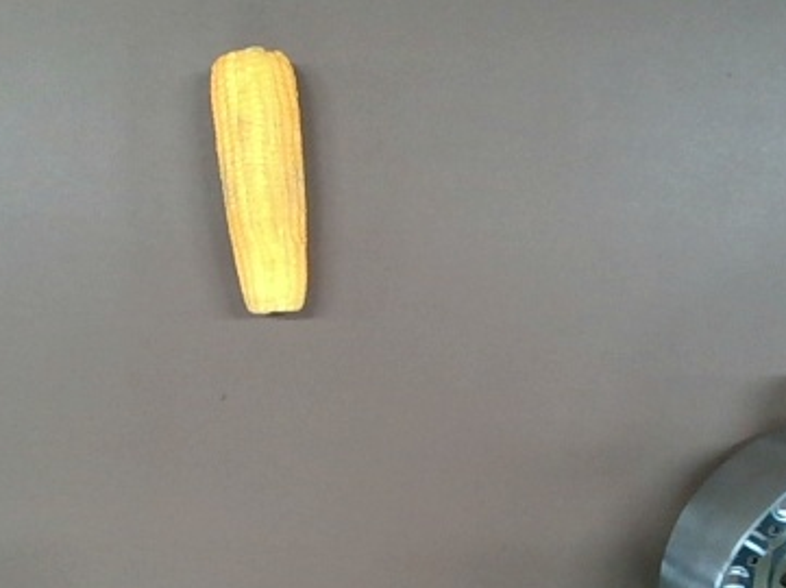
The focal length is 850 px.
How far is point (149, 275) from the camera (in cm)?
54.9
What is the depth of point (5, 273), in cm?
54.7
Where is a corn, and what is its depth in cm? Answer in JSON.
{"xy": [253, 79], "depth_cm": 48.2}
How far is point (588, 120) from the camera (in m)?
0.531
